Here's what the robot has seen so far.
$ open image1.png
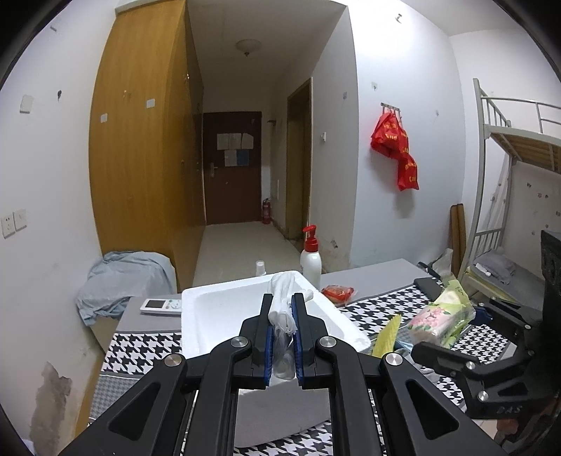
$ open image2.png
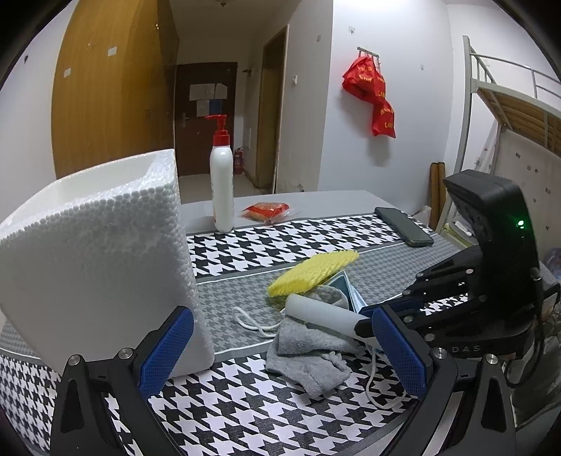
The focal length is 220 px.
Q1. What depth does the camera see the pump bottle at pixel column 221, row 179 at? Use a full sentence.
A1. Judging by eye, the pump bottle at pixel column 221, row 179 is 0.3 meters from the camera.

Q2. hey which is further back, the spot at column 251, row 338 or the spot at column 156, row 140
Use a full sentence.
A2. Ranking the spot at column 251, row 338 and the spot at column 156, row 140 by depth, the farther comes out as the spot at column 156, row 140.

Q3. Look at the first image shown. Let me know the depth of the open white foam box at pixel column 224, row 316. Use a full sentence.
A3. The open white foam box at pixel column 224, row 316 is at a depth of 0.3 meters.

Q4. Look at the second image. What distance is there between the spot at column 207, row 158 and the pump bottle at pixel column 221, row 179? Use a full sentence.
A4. In the real scene, the spot at column 207, row 158 and the pump bottle at pixel column 221, row 179 are separated by 3.6 meters, point to point.

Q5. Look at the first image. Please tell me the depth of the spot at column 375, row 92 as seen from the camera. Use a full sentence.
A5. The spot at column 375, row 92 lies at roughly 1.2 meters from the camera.

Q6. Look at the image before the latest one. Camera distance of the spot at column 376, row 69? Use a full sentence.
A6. The distance between the lens and the spot at column 376, row 69 is 1.1 meters.

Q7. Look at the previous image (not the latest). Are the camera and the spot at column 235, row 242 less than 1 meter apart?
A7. No.

